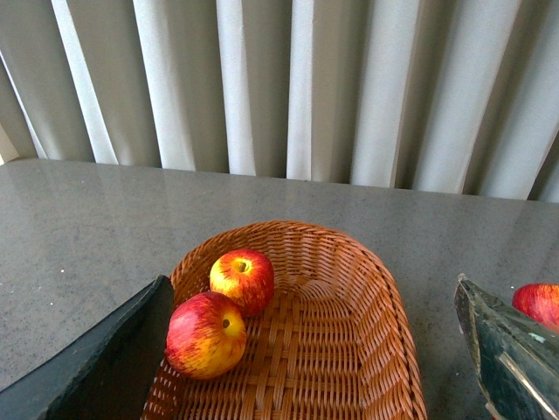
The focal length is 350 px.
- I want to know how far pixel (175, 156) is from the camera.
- 0.726 m
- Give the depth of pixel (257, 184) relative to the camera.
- 0.695 m
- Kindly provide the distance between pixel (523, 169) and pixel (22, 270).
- 0.830 m
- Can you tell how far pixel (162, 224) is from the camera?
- 0.567 m
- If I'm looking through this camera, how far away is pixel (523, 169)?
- 0.633 m
